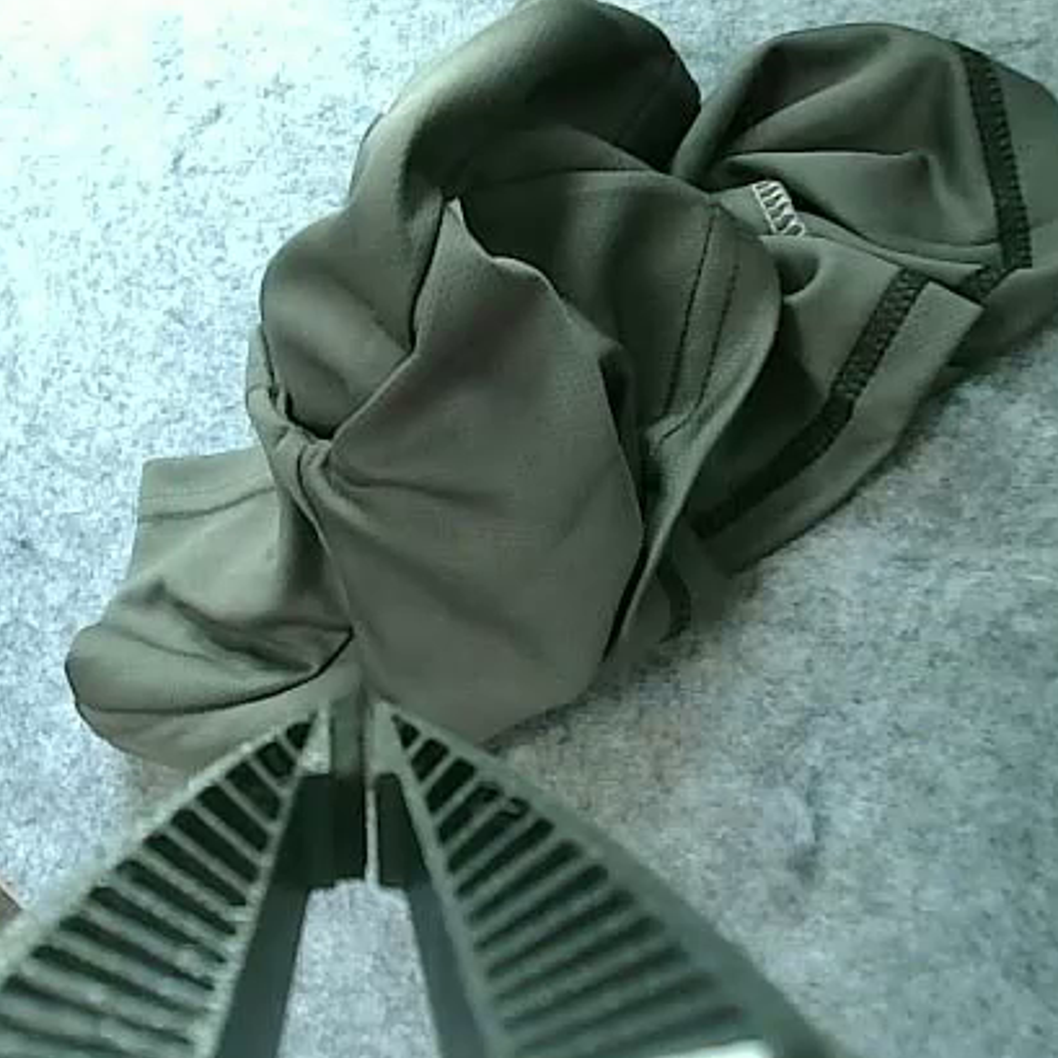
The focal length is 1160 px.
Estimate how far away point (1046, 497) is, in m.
0.246
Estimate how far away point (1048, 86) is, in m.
0.268
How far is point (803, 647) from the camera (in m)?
0.257
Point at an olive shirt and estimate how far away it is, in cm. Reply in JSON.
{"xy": [614, 319], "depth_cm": 24.2}
